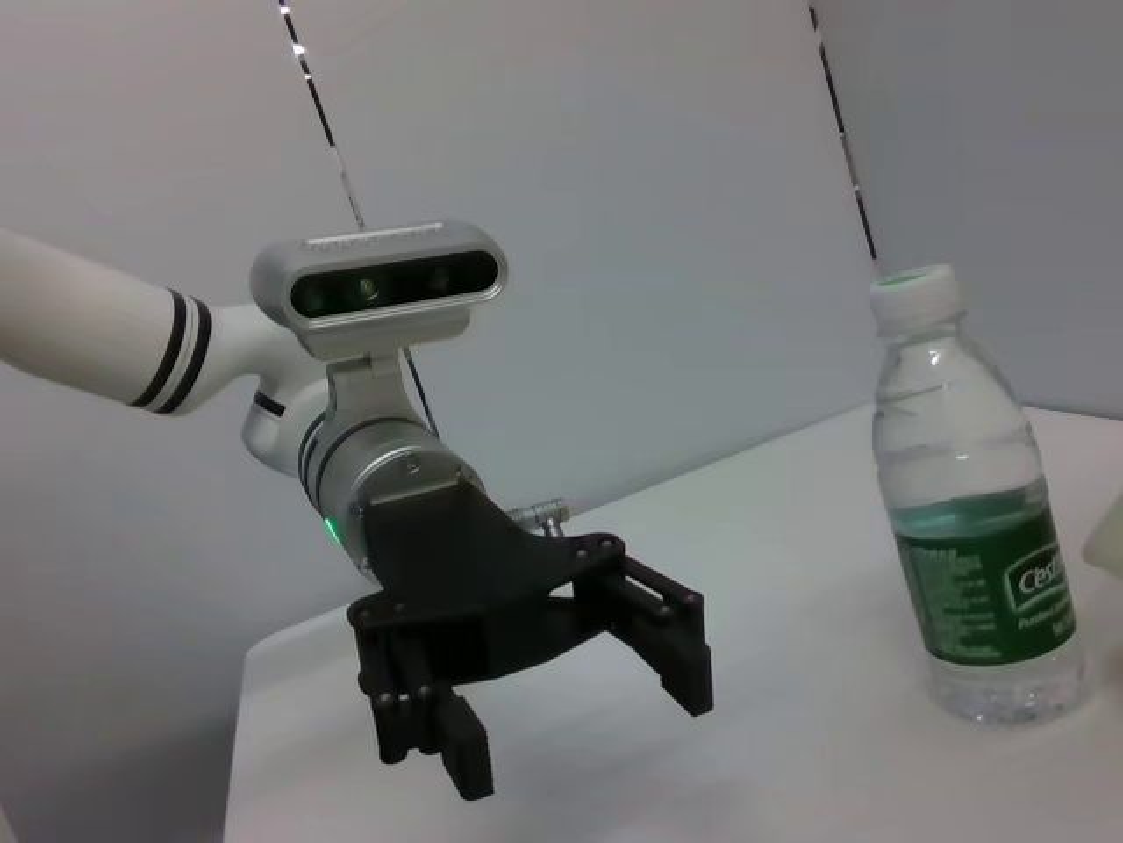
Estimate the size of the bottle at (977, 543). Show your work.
True size ≈ 18.0 cm
Edge pixels: (910, 273), (1022, 721)
Size in pixels = sqrt((1022 - 910)^2 + (721 - 273)^2) = 462 px
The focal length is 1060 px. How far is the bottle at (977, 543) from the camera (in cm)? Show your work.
Depth = focal length * true size / size in pixels = 1060 * 18.0 / 462 = 41.3 cm
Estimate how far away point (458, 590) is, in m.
0.347
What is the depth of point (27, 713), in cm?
82.7
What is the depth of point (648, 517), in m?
0.830
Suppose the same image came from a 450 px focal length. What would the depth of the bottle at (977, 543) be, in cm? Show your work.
Depth = focal length * true size / size in pixels = 450 * 18.0 / 462 = 17.5 cm
